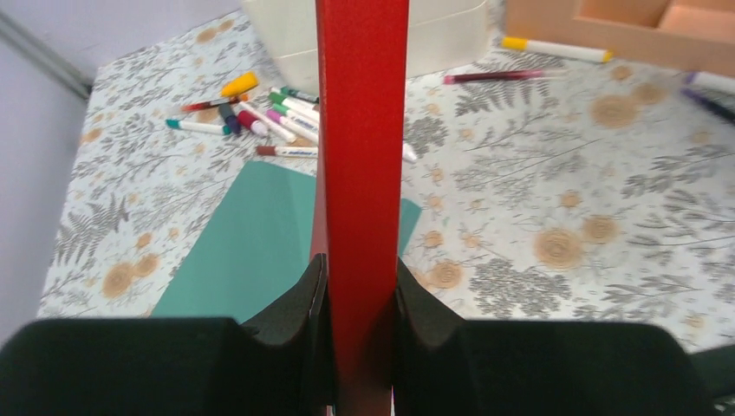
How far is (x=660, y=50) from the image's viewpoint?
38.9 centimetres

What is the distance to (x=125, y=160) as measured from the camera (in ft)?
1.855

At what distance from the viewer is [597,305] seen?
0.316 m

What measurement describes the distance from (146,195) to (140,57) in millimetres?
337

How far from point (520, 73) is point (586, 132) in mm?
107

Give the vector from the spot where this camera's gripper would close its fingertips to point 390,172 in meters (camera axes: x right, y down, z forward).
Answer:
(0.007, -0.028, -0.062)

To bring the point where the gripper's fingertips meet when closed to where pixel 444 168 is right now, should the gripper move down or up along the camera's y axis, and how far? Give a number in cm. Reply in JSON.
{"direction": "up", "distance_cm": 6.7}

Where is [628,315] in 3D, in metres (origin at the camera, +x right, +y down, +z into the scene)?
(0.216, 0.086, 0.307)

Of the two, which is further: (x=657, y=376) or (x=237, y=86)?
(x=237, y=86)

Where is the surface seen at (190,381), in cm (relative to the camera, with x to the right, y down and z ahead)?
(-1.7, 1.6, 3.5)

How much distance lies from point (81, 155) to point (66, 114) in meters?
0.144

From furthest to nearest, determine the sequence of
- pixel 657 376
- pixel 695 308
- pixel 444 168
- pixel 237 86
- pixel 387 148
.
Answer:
pixel 237 86 > pixel 444 168 > pixel 695 308 > pixel 387 148 > pixel 657 376

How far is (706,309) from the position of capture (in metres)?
0.295

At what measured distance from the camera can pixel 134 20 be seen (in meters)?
0.657

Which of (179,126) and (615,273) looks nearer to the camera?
(615,273)

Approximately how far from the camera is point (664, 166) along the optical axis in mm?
354

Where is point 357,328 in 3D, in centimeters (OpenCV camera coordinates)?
(-0.3, 3.2, 10.2)

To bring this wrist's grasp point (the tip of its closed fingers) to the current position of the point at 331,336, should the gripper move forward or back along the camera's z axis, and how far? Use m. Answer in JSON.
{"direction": "back", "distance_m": 0.045}

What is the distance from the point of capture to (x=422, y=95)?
0.472 metres

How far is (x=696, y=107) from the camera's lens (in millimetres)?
372

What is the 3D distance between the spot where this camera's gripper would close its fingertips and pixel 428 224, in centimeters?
25.0

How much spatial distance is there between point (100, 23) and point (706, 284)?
35.96 inches

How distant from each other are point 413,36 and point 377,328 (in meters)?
0.413

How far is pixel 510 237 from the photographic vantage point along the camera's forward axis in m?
0.362

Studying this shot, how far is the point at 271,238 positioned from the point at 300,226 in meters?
0.037

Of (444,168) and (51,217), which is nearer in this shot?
(444,168)

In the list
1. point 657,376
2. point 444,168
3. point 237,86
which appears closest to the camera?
point 657,376
